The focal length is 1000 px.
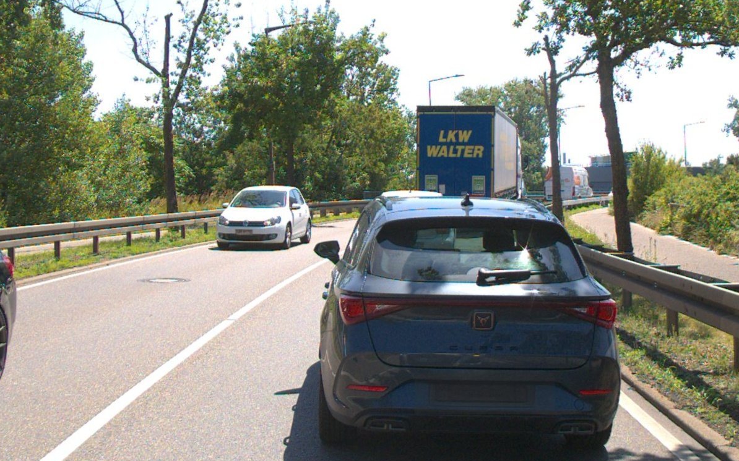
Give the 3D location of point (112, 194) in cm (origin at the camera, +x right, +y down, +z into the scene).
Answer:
(-902, -118, 3488)

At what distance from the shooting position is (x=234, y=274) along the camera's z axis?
17.1m

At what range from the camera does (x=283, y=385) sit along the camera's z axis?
7.82m

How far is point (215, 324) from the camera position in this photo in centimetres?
1122

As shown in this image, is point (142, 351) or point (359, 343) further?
point (142, 351)

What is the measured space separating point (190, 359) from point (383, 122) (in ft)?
156

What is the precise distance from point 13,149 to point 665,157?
2178 centimetres

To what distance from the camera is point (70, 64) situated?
30045 millimetres

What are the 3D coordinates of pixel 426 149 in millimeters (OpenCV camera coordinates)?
(1873, -2550, 32678)

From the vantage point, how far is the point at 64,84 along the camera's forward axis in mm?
29999

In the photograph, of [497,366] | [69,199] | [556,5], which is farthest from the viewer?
[69,199]

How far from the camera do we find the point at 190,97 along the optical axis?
92.1 ft

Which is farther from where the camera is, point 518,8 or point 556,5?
point 556,5

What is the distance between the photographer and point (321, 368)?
28.1ft

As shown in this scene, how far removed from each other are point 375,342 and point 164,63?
24315mm

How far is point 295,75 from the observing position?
37.6 metres

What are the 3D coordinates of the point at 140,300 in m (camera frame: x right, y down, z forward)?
(-3.03, 0.89, 13.22)

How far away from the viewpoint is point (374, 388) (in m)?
4.99

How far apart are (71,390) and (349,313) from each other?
3.09 m

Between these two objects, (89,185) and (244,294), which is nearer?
(244,294)

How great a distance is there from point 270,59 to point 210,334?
28574 millimetres

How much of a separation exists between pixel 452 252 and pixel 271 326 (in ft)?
19.6

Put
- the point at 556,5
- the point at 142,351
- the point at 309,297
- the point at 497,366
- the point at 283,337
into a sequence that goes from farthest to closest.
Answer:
the point at 556,5 → the point at 309,297 → the point at 283,337 → the point at 142,351 → the point at 497,366
